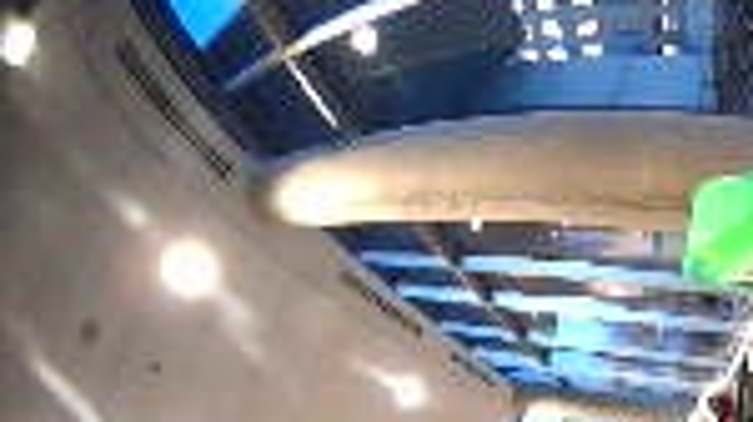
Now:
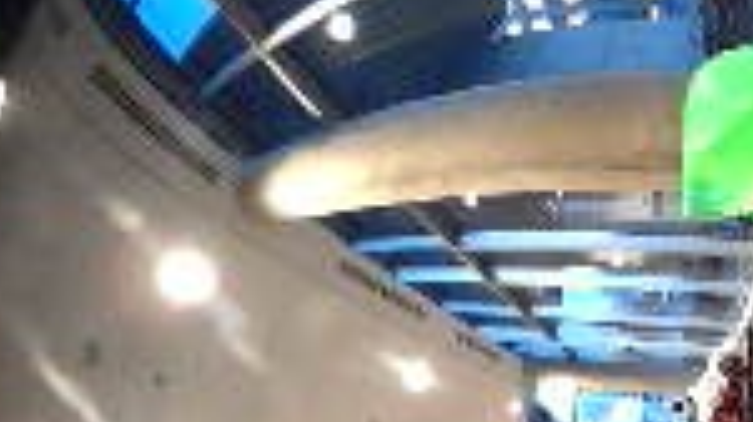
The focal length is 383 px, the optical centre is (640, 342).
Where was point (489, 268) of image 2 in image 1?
[488, 291]
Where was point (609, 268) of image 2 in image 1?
[606, 300]
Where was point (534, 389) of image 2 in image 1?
[523, 414]
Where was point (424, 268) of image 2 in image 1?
[423, 285]
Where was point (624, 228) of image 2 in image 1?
[624, 262]
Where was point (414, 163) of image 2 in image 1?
[425, 184]
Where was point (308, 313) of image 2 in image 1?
[307, 319]
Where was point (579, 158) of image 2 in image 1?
[586, 193]
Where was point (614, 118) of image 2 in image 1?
[622, 157]
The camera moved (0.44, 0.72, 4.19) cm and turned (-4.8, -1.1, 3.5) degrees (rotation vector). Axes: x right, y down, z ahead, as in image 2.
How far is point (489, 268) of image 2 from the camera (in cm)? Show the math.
Same point in image 1: (488, 291)
Lens distortion: small
Corrected for the turn = (488, 291) rotated by (4.8, 1.1, -3.5) degrees = (491, 268)
Parallax in x = 491 - 489 = 2 px, too small to triangulate
Depth ≈ 407.9 cm
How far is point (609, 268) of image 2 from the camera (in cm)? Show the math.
Same point in image 1: (606, 300)
Lens distortion: small
Corrected for the turn = (606, 300) rotated by (4.8, 1.1, -3.5) degrees = (610, 269)
Parallax in x = 610 - 609 = 1 px, too small to triangulate
Depth ≈ 392.8 cm
